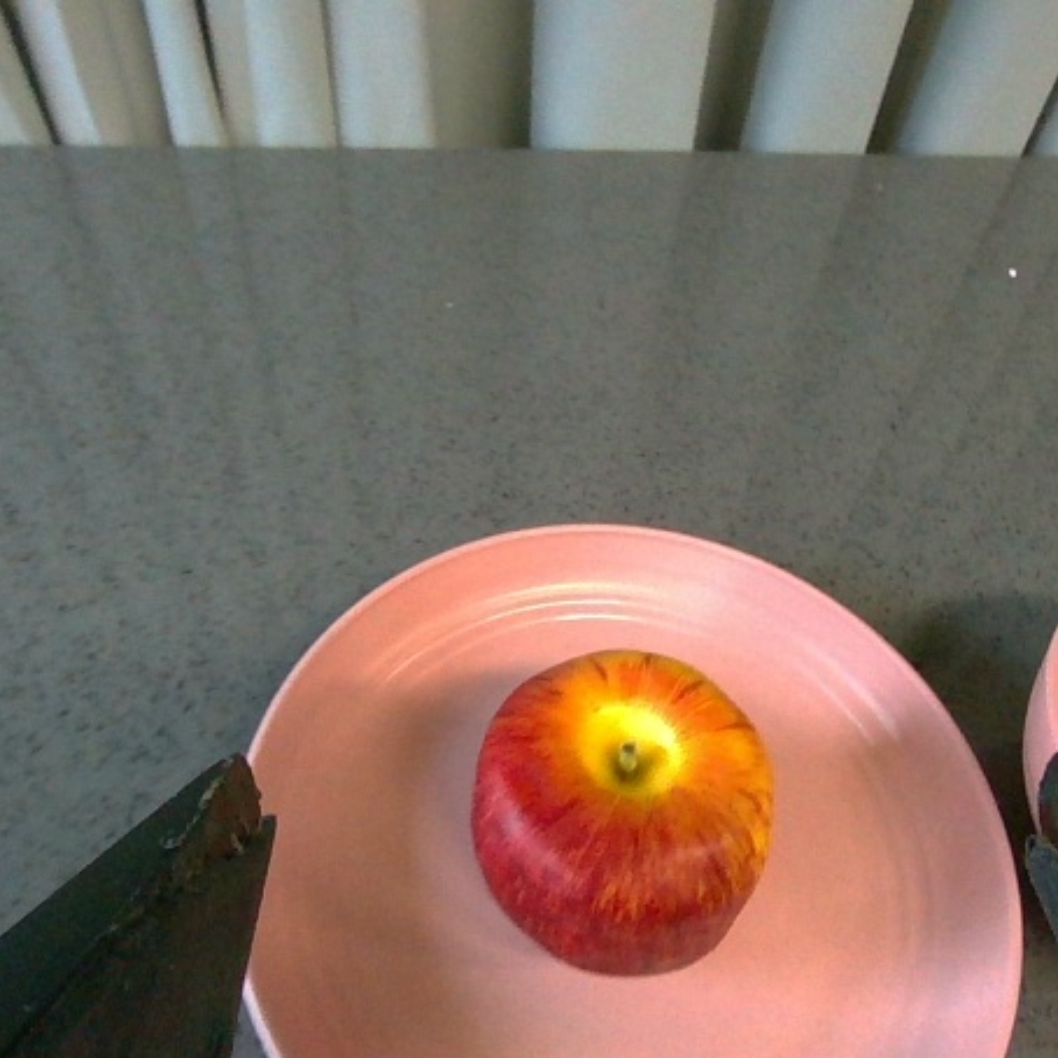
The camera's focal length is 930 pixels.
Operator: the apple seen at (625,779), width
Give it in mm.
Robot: about 64 mm
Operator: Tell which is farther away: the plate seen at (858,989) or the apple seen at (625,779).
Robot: the plate
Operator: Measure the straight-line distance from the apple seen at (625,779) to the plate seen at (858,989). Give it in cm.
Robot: about 9.3 cm
